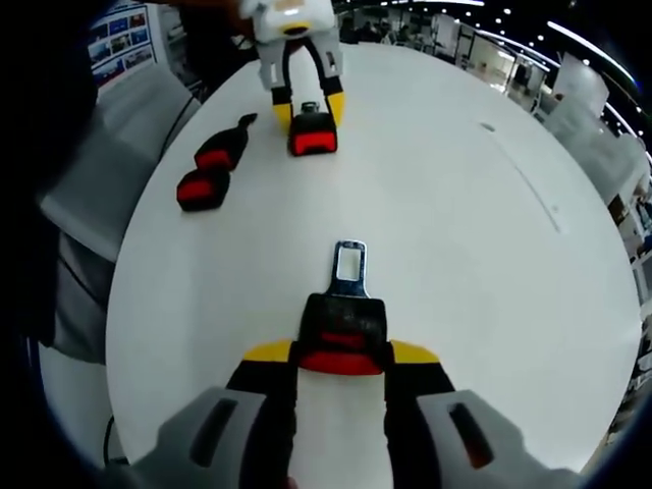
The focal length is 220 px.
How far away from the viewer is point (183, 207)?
17.4cm

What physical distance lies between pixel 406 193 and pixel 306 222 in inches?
3.96

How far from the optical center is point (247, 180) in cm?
20.6

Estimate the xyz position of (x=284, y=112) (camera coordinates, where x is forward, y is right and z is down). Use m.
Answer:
(0.206, -0.056, -0.157)

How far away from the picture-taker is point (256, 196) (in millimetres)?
195

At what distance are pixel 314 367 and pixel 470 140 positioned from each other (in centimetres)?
36.8

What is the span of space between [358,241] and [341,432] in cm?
14.0

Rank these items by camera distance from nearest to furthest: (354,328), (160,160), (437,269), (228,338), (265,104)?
(354,328), (228,338), (437,269), (160,160), (265,104)

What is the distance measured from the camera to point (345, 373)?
10.1 centimetres

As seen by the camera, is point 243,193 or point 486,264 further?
point 243,193

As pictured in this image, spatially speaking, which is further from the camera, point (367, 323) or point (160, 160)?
point (160, 160)

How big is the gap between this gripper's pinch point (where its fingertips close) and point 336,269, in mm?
55

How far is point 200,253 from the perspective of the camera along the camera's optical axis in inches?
6.47

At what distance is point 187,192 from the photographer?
165 millimetres

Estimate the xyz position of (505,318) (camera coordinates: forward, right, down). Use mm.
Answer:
(132, 145, 58)

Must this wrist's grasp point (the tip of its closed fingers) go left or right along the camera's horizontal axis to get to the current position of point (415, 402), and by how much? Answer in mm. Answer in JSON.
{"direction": "right", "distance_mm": 23}

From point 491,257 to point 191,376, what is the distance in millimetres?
271

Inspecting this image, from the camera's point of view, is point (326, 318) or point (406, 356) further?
point (326, 318)

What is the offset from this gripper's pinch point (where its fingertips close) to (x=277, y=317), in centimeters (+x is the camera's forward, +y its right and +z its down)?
(1.4, -4.3, -1.5)

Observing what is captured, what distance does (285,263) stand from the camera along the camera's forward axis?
160mm

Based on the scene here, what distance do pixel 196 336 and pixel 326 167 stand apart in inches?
7.81

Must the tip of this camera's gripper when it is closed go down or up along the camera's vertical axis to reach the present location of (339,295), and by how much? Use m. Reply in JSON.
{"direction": "up", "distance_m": 0.033}

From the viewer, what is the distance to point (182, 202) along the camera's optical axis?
0.169m

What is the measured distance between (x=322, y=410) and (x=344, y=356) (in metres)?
0.050

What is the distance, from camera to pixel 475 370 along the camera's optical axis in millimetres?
115

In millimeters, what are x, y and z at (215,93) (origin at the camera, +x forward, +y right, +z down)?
(409, -326, -431)

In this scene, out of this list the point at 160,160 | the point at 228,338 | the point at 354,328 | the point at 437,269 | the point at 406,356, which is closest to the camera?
the point at 406,356
